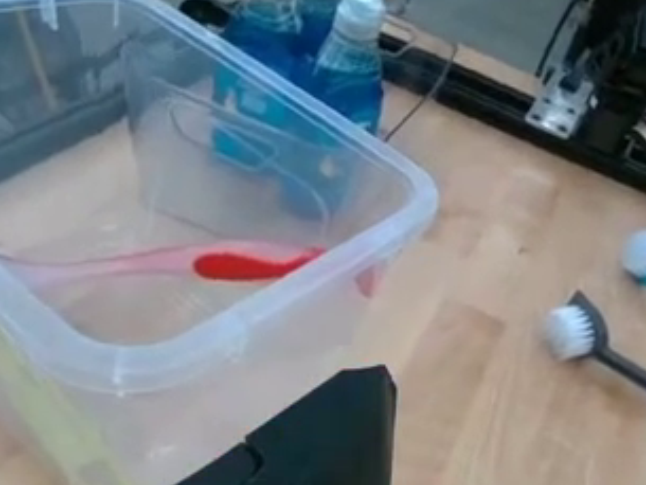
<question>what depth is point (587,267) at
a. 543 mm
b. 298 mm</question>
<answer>a</answer>
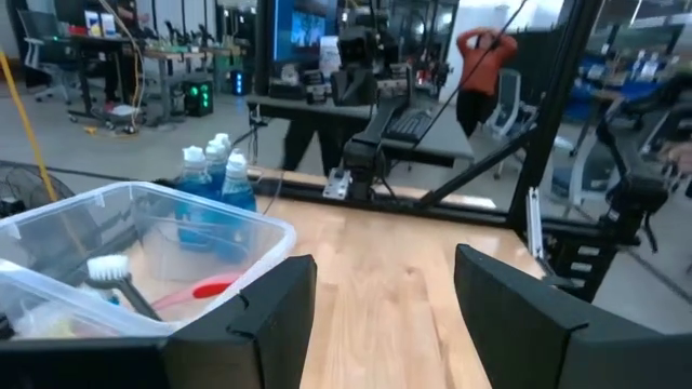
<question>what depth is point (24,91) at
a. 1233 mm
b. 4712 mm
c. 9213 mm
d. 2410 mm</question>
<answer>b</answer>
